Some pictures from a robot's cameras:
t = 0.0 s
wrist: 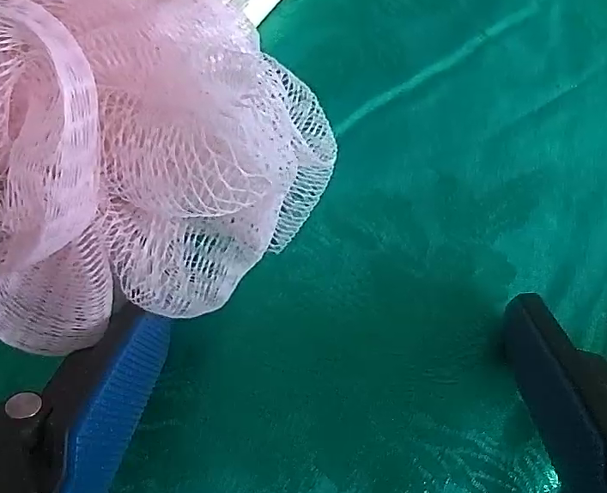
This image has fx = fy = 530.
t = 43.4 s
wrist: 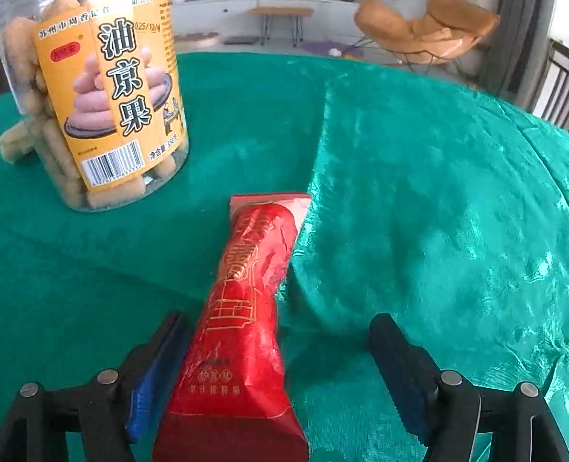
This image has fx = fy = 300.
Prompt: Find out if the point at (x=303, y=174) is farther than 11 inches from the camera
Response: No.

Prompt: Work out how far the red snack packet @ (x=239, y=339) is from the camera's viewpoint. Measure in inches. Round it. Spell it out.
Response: Three inches.

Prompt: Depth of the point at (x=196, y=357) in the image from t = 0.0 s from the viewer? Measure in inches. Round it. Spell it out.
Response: Five inches.

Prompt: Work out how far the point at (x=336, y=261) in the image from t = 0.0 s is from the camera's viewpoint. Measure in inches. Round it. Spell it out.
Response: Five inches.

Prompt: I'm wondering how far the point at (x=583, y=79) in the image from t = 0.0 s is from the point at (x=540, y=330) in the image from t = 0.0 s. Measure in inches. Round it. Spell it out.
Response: Four inches.

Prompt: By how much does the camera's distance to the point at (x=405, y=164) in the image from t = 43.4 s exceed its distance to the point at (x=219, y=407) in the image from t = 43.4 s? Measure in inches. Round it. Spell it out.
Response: Five inches.

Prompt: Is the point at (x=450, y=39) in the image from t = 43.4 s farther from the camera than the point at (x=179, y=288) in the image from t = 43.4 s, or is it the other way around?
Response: The point at (x=450, y=39) in the image from t = 43.4 s.

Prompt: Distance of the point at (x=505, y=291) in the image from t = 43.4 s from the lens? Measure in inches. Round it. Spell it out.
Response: Five inches.

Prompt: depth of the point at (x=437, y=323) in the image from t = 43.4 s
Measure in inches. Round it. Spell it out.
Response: Five inches.

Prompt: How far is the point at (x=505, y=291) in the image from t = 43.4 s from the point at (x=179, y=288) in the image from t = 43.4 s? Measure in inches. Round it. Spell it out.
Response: Seven inches.

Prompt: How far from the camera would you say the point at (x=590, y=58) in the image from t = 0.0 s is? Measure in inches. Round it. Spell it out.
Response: Seven inches.

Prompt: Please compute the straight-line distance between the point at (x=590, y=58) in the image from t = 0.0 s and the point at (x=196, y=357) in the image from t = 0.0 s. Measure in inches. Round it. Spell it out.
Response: Seven inches.

